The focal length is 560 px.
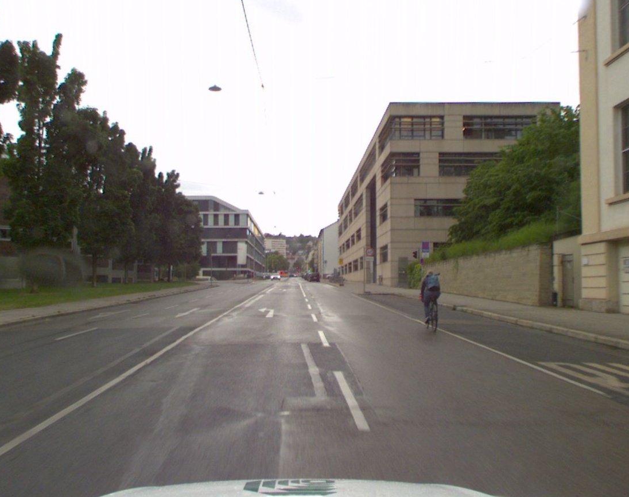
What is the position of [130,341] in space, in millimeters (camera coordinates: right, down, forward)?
(-4261, 2102, 12462)

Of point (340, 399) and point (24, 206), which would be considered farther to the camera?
point (24, 206)

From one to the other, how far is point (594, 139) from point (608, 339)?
10255 mm

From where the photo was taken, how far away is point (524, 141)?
35977 millimetres

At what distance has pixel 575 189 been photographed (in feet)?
82.1

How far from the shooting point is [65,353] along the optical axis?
34.9 feet

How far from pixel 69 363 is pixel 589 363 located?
29.2ft

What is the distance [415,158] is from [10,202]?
3614 centimetres

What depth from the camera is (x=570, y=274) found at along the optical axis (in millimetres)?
23213

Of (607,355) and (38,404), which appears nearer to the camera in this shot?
(38,404)

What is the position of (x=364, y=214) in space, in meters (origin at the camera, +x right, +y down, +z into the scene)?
(6.40, -4.40, 76.73)

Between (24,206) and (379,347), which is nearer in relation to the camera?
(379,347)

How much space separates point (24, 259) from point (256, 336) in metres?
33.4

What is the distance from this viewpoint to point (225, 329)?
47.9ft

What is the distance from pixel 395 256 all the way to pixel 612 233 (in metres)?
35.5

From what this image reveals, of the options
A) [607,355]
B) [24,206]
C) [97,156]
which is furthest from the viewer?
[97,156]

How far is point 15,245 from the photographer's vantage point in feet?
129

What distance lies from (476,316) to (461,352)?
10465mm

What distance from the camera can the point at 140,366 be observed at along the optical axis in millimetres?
8920

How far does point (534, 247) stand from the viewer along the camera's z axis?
78.8 ft

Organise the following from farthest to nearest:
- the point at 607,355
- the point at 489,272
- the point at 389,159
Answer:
the point at 389,159 → the point at 489,272 → the point at 607,355

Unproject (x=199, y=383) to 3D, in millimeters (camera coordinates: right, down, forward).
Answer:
(-1617, 1833, 7532)

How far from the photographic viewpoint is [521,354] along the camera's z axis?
10504 mm
